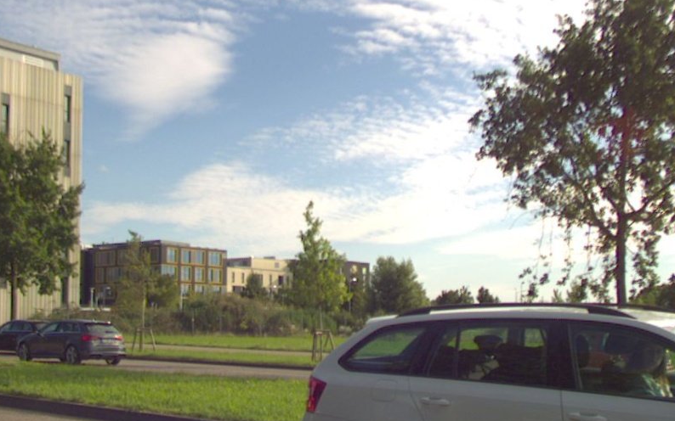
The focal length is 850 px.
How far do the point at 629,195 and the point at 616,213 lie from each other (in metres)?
0.54

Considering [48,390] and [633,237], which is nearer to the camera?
[48,390]

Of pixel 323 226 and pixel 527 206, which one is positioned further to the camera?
pixel 323 226

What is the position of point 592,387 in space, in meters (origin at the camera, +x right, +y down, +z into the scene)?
(1.62, 1.11, 5.51)

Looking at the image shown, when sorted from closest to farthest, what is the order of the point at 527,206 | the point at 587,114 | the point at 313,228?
the point at 587,114, the point at 527,206, the point at 313,228

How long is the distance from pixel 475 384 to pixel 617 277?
816 inches

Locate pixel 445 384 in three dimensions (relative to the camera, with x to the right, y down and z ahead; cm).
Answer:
(68, 108, 537)

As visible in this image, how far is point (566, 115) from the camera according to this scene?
22.1m

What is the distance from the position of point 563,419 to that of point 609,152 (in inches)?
823

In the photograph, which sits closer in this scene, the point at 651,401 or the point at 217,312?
the point at 651,401

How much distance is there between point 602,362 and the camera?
5.79 m

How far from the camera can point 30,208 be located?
133 feet

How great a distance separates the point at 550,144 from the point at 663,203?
3.50m

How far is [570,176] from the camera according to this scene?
23489 mm

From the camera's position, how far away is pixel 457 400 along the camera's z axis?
523 centimetres

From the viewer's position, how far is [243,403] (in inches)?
440

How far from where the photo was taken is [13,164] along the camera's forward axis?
3997 cm

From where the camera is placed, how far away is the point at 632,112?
2180 centimetres

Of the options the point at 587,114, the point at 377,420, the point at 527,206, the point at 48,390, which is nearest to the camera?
the point at 377,420

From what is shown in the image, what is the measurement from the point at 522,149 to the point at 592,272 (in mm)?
3944

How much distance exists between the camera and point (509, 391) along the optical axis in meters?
5.11

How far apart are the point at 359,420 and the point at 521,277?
64.1 ft

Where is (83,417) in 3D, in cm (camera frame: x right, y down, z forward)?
(-343, 271, 1103)
